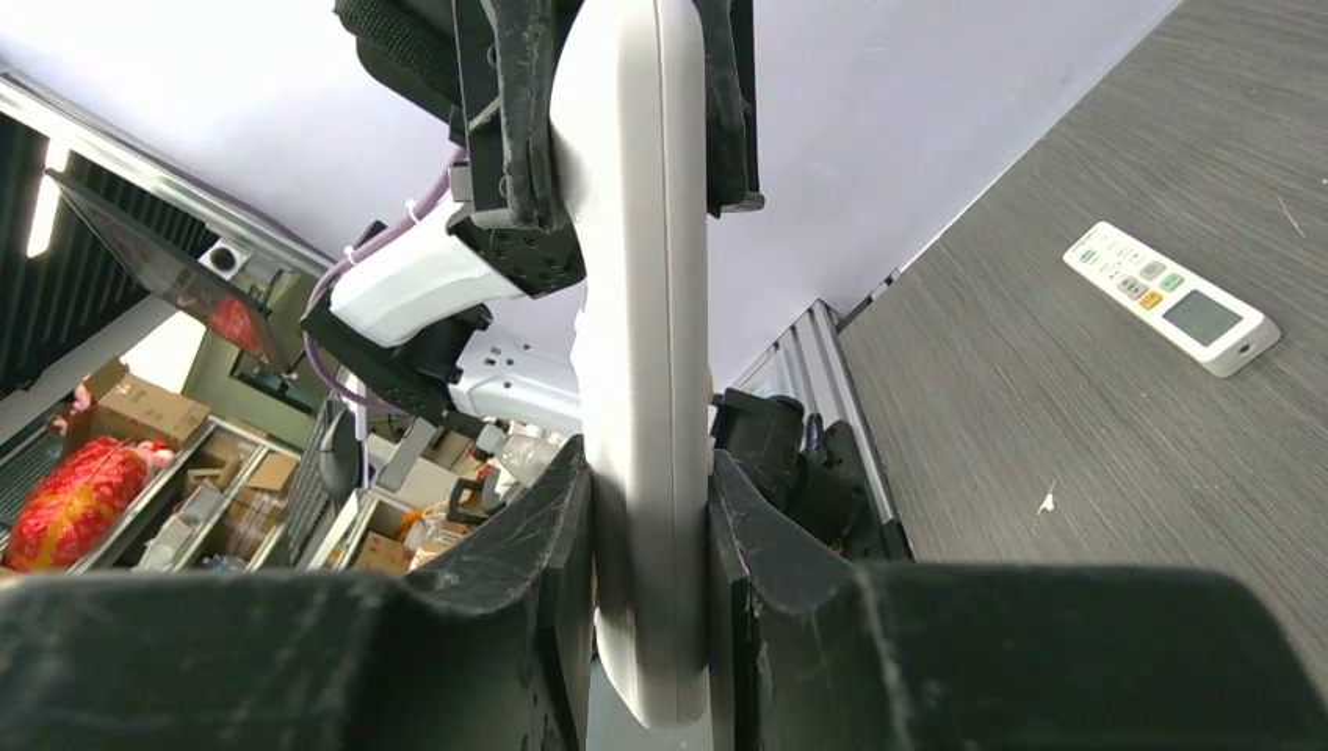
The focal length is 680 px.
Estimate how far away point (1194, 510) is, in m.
0.34
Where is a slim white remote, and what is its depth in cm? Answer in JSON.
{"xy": [1187, 309], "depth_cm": 37.6}
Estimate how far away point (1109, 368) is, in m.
0.42
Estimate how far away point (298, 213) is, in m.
0.71
